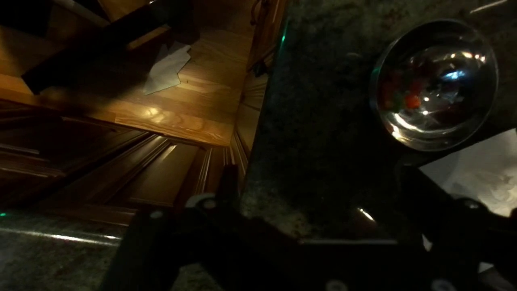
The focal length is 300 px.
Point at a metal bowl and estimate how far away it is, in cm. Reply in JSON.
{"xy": [433, 85], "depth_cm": 31.4}
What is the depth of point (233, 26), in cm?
118.5
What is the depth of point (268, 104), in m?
0.326
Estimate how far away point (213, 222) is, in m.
0.105
